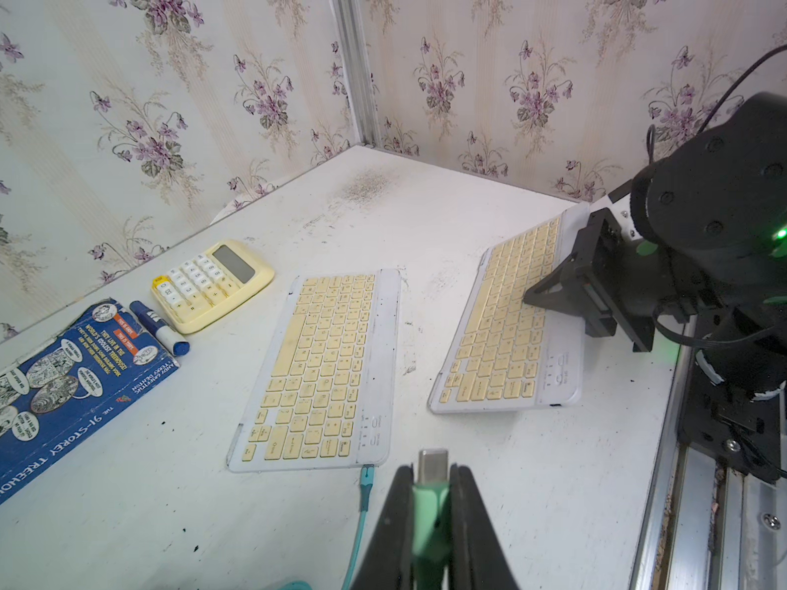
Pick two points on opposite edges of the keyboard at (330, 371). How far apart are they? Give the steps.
Actual span ≈ 14.8 cm
Endpoints: (262, 367), (393, 375)
Span in the image = √((393 − 262)² + (375 − 367)²) = 131 px
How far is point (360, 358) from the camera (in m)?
0.368
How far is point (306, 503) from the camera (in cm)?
27.8
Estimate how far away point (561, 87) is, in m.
0.561
